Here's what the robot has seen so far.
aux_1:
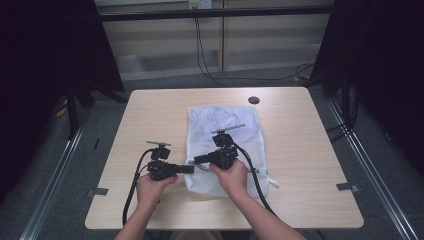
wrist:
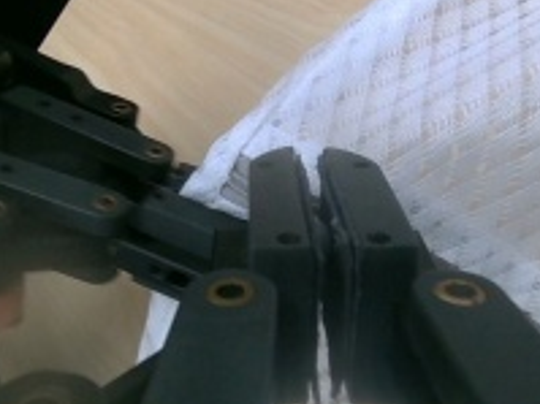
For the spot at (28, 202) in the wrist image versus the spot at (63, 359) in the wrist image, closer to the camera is the spot at (28, 202) in the wrist image.
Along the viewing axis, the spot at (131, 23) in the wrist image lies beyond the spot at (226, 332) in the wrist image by 26.6 centimetres.
